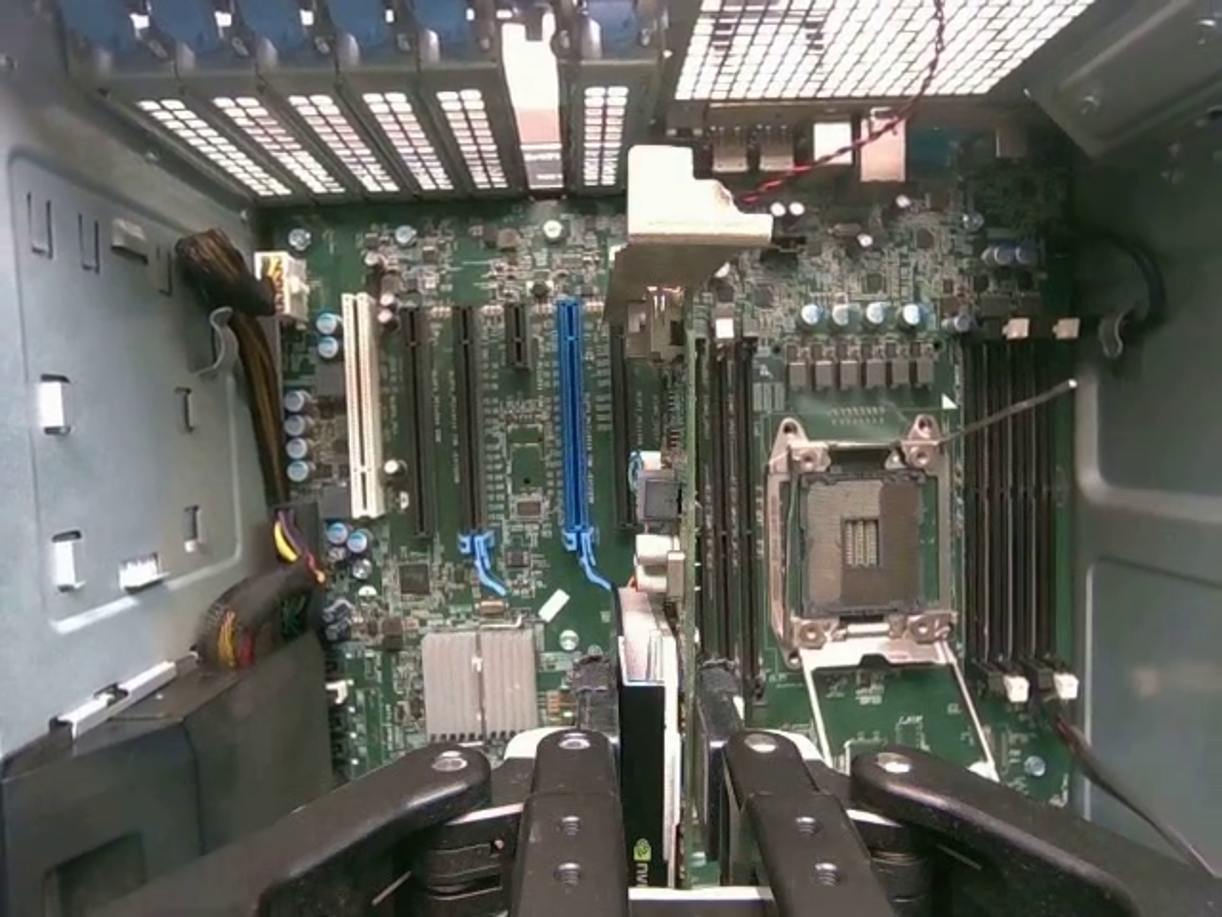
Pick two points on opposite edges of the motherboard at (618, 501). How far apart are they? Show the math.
Physical span: about 30.6 cm
Endpoints: (321, 518), (1069, 477)
Span in pixels = sqrt((1069 - 321)^2 + (518 - 477)^2) = 749 px
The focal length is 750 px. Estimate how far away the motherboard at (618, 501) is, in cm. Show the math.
Distance = focal length * physical span / span in pixels = 750 * 30.6 / 749 = 30.6 cm
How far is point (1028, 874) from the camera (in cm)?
8.6
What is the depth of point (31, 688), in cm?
16.9
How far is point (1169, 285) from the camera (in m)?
0.26
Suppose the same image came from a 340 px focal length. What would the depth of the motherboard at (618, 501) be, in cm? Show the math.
Distance = focal length * physical span / span in pixels = 340 * 30.6 / 749 = 13.9 cm
